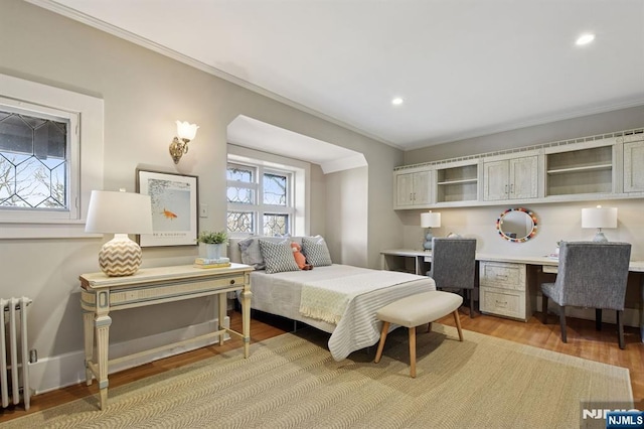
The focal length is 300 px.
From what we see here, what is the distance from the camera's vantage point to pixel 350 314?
2342 millimetres

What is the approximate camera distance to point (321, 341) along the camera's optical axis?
2.84 meters

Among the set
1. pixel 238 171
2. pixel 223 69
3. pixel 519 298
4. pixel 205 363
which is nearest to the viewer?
pixel 205 363

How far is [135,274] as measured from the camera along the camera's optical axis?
205cm

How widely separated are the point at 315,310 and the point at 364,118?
8.54 feet

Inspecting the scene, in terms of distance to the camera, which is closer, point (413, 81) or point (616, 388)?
point (616, 388)

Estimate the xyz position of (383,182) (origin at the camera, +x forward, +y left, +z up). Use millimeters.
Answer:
(4922, -1009, 517)

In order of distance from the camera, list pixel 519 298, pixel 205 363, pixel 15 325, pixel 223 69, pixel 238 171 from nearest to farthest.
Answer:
1. pixel 15 325
2. pixel 205 363
3. pixel 223 69
4. pixel 519 298
5. pixel 238 171

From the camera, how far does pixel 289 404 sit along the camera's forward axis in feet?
6.09

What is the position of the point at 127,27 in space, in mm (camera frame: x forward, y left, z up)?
(2262, 1459, 1398)

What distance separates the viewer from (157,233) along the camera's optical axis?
2482 mm

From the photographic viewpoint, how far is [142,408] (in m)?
1.80

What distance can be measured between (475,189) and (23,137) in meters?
5.00

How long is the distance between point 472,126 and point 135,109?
4.07 meters

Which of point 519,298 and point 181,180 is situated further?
point 519,298

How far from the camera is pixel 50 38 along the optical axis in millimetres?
2029

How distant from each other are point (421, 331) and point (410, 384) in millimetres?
1087

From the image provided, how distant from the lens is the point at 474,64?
2.67 metres

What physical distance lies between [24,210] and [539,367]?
3825 mm

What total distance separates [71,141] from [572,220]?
518 cm

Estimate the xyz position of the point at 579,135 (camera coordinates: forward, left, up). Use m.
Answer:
(3.72, -3.17, 0.97)

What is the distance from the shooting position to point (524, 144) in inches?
162
